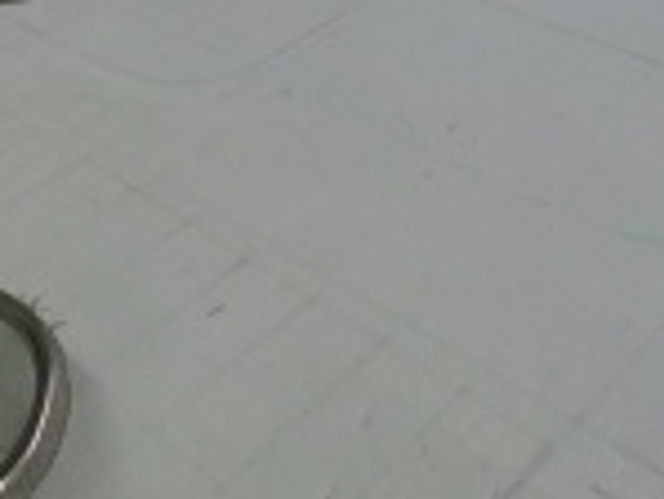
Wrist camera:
Find the depth of pixel [421, 483]. A rough figure will do. approximately 179 millimeters
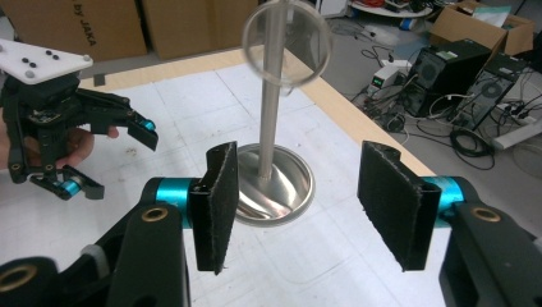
Find the depth of pixel [127, 210]. A rough figure will do. approximately 356 millimeters
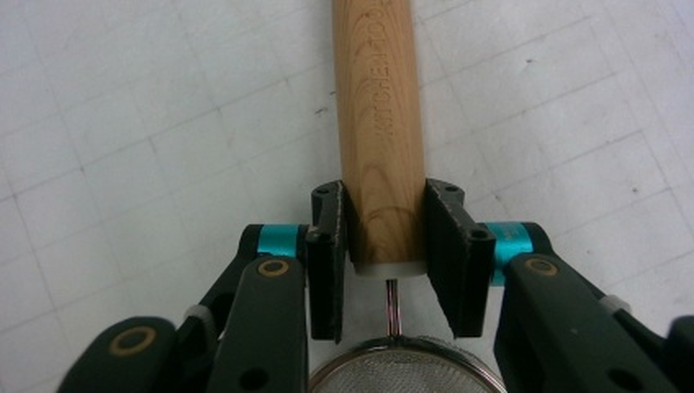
Find the depth of pixel [334, 367]. A rough figure will do. approximately 88 millimeters
